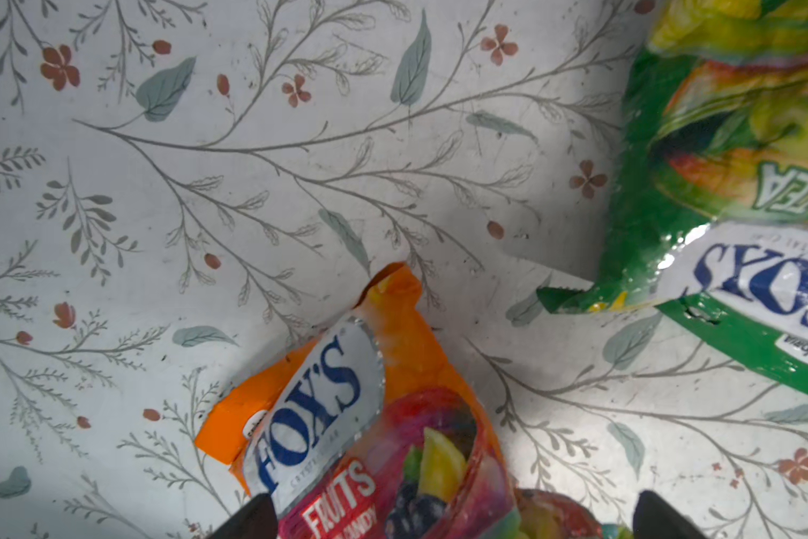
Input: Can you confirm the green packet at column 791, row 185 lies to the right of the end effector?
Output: Yes.
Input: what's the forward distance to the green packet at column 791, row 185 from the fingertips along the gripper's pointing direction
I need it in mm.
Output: 35
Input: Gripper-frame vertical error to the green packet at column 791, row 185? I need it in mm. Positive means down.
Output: -72
